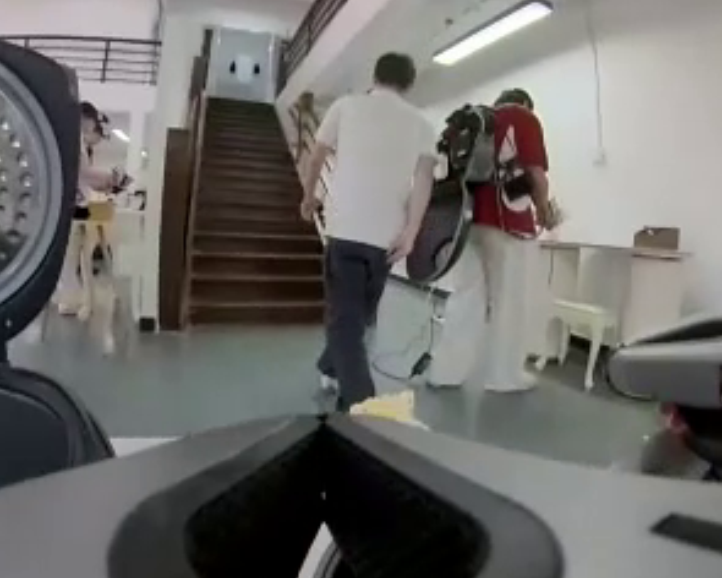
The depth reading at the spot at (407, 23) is 2.4 meters.
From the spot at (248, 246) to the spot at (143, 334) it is 1.2 meters.
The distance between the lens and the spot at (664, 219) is 1.8 meters.
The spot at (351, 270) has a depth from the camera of 1.4 meters.
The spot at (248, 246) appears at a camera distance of 3.0 meters.
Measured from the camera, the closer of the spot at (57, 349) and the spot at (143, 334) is the spot at (57, 349).
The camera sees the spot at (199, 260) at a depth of 2.7 meters.
